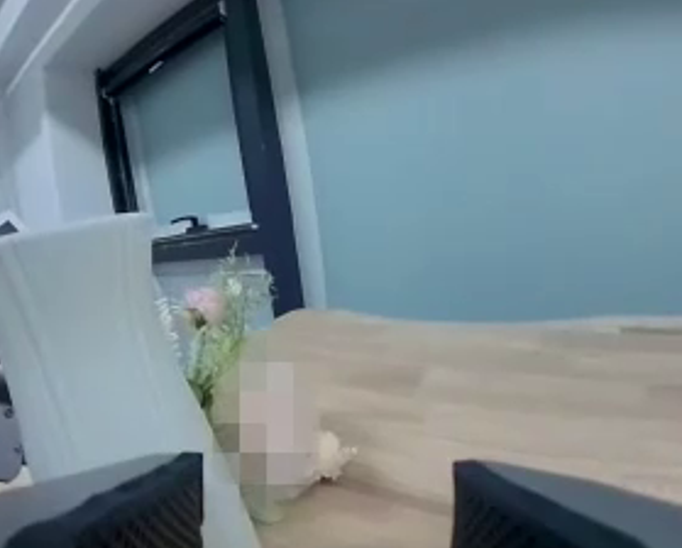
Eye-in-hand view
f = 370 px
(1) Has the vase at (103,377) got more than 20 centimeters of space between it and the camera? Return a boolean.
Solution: False
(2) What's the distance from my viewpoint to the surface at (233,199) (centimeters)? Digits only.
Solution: 129.3
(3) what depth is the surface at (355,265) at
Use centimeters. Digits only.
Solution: 113.3
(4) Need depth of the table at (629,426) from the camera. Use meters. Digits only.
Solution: 0.301
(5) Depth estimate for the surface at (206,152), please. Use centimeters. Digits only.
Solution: 131.1
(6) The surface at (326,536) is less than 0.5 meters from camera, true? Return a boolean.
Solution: True
